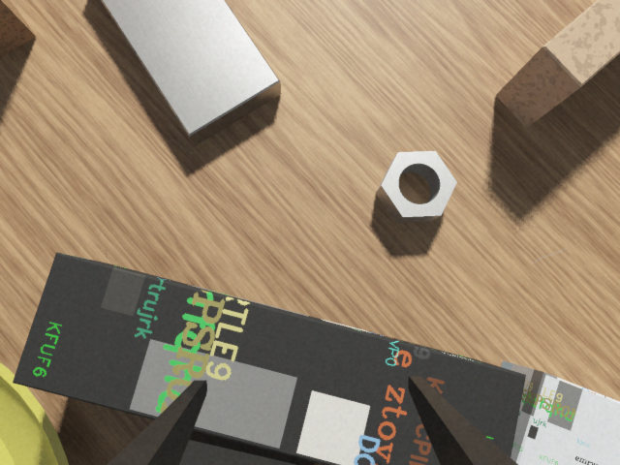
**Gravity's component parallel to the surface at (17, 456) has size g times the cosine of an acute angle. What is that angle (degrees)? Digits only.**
69

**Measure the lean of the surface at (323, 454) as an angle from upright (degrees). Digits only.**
90

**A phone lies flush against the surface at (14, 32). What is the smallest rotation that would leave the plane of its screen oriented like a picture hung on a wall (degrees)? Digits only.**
0

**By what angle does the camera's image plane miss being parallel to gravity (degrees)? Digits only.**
82

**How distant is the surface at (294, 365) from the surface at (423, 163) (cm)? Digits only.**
12

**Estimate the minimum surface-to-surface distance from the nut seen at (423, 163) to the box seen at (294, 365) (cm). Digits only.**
6

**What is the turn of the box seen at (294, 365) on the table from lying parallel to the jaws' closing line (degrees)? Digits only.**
15

